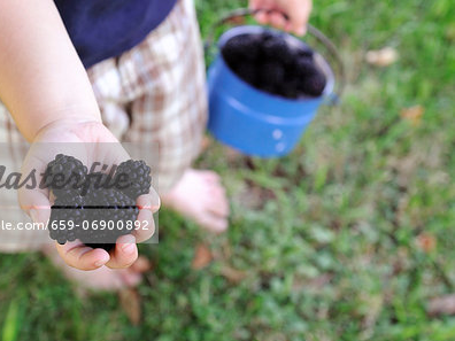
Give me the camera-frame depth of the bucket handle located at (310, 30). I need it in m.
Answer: 0.780 metres
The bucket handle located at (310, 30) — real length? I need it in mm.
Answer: 130 millimetres
